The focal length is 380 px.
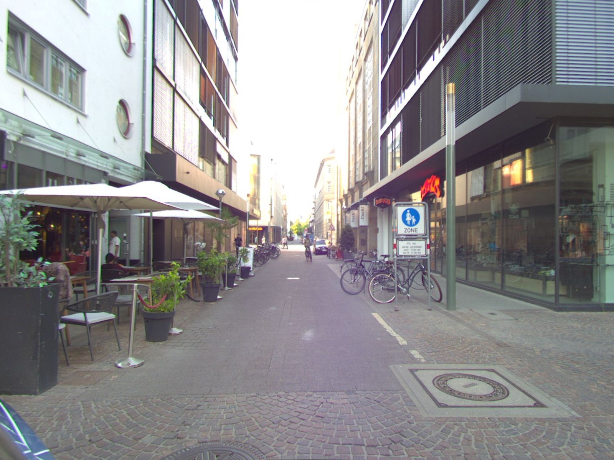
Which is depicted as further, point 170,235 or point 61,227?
point 170,235

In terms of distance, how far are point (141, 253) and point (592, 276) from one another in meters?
13.9

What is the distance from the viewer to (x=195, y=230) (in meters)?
22.2

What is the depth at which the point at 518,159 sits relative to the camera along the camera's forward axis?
11333 millimetres

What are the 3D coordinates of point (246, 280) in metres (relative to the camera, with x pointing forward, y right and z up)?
(14.73, -2.33, -1.86)

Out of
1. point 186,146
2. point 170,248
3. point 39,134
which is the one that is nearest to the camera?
point 39,134

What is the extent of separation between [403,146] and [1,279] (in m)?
16.9

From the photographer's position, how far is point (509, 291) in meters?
9.18

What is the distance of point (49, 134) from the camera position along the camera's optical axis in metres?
9.35

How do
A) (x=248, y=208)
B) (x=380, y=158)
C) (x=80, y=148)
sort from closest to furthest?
1. (x=80, y=148)
2. (x=380, y=158)
3. (x=248, y=208)

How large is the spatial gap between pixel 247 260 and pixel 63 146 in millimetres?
7920

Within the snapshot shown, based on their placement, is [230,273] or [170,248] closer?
[230,273]

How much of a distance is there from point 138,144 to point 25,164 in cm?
608

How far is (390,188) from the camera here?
18.9 meters

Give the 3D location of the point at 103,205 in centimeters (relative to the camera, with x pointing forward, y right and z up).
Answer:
(716, -377, 45)

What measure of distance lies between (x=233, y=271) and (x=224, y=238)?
5.11m

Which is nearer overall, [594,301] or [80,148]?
[594,301]

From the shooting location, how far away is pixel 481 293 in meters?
9.86

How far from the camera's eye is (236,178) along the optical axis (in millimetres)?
35270

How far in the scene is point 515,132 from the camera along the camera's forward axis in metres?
8.76

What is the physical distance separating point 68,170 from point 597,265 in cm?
1295

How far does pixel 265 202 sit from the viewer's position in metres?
71.8

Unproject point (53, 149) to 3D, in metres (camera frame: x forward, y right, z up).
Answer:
(9.49, -6.22, 1.92)
